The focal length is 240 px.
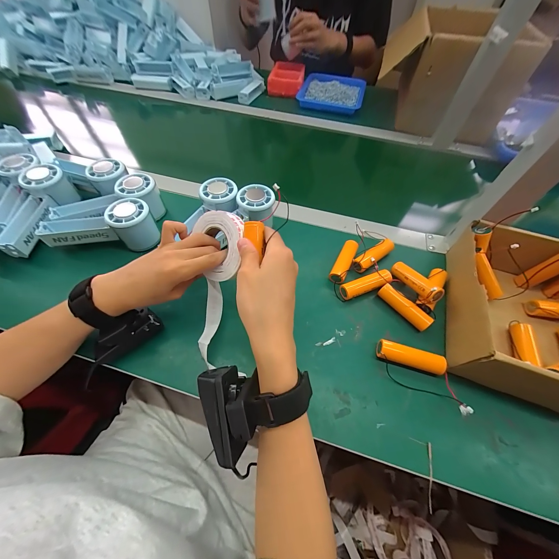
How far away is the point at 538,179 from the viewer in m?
0.27

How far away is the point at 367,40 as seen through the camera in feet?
2.44

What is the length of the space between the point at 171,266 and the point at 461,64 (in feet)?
2.24

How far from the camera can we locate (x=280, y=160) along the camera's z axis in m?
0.99

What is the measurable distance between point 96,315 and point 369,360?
30.9 centimetres

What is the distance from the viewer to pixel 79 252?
0.36 m

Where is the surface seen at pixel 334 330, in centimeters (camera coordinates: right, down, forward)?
(7.1, 6.6, 30.8)

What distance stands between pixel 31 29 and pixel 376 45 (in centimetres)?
105.9

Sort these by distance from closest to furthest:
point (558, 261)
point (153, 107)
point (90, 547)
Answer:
point (90, 547), point (558, 261), point (153, 107)

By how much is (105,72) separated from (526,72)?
100.6cm

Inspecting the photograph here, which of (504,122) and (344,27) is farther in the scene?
(344,27)

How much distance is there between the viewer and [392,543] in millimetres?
551

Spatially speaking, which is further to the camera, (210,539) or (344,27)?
(344,27)

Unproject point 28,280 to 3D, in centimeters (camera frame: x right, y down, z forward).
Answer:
(-36.0, 0.2, 34.0)

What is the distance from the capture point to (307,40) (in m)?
0.66

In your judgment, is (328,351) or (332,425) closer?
(332,425)

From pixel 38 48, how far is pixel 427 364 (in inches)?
49.30

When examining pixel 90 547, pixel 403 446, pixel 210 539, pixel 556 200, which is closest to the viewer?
pixel 90 547

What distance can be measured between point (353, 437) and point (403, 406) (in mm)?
67

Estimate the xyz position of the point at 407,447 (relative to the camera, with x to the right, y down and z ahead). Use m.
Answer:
(0.129, 0.170, 0.241)

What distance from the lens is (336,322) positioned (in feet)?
1.03

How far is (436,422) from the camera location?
25.5 cm

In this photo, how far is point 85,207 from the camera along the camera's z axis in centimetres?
36.4
